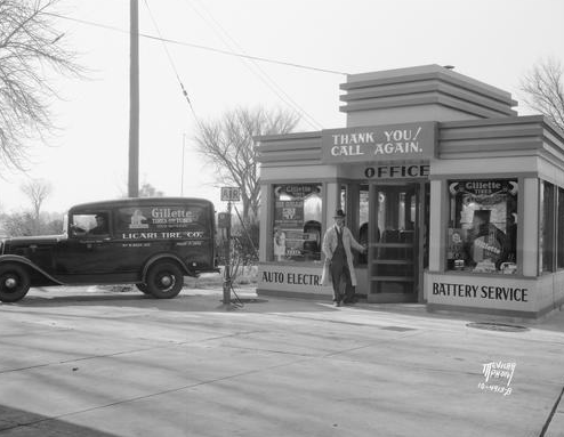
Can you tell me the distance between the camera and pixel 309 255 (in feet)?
48.3

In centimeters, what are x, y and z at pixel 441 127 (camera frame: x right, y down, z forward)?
(285, -164, 1277)

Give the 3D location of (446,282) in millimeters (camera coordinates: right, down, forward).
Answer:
(2929, 1136, 12608)

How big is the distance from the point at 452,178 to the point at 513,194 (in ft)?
3.48

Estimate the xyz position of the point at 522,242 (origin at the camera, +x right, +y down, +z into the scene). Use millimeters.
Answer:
(4013, 401, 11884)

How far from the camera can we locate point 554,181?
1328 cm

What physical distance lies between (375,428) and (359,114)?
9.79 meters

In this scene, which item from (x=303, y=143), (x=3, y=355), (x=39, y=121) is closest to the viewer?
(x=3, y=355)

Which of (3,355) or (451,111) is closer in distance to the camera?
(3,355)

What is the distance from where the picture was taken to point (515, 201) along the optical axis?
39.8 feet

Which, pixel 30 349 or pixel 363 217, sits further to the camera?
pixel 363 217

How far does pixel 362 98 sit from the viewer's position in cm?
1438

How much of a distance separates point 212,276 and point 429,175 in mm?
12009

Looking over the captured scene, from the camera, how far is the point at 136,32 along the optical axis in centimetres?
1841

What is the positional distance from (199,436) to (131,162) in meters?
13.7

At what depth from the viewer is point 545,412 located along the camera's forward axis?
239 inches

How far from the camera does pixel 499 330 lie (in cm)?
1088

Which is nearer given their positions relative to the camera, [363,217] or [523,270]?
[523,270]

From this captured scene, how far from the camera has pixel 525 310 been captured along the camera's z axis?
11866 millimetres

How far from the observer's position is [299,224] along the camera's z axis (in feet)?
48.7

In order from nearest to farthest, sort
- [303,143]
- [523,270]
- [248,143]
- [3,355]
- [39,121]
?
[3,355] < [523,270] < [303,143] < [39,121] < [248,143]

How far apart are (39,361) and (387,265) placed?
816 cm

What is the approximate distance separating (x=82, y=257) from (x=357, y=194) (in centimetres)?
577
